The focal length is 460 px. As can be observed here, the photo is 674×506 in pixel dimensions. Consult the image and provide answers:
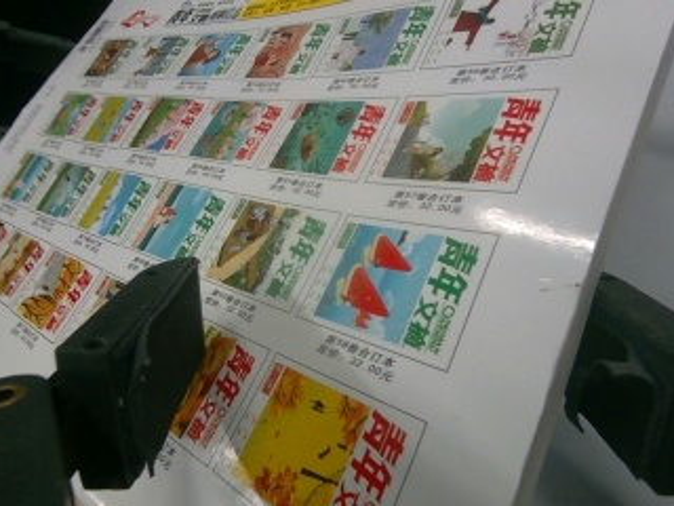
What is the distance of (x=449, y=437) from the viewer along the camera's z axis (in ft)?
0.23

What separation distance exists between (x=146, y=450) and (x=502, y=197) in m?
0.07

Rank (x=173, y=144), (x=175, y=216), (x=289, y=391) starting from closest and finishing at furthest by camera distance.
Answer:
(x=289, y=391) → (x=175, y=216) → (x=173, y=144)

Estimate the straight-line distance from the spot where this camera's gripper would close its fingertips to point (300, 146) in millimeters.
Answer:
40

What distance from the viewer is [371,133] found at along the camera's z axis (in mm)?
106

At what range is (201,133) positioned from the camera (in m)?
0.16

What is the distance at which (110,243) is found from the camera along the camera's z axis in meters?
0.15

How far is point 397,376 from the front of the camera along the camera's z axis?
3.08 inches

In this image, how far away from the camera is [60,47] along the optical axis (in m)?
0.28

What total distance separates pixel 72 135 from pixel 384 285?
182 mm

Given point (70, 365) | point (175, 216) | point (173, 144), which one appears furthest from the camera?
point (173, 144)

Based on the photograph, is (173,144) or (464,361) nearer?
(464,361)

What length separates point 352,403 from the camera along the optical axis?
80mm

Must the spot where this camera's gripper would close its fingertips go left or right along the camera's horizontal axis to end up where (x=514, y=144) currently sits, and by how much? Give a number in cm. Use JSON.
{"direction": "right", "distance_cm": 2.6}

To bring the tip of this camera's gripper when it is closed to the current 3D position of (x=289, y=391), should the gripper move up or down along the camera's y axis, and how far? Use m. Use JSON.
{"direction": "down", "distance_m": 0.020}

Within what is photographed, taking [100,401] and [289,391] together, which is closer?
[100,401]

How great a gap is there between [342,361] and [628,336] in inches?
1.83

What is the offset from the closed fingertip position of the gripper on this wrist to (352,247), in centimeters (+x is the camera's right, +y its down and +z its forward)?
(-0.3, -0.8, -1.9)

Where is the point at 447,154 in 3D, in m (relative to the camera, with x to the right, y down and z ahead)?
(0.022, -0.020, 0.092)

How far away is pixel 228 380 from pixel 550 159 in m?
0.07

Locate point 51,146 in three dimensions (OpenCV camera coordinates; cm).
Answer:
(-13.1, -4.9, 20.6)

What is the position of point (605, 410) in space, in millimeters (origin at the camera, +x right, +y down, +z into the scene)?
(44, 26, 75)

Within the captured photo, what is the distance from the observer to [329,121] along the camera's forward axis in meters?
0.12

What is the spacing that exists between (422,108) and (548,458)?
94 millimetres

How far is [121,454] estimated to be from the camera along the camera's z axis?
0.07m
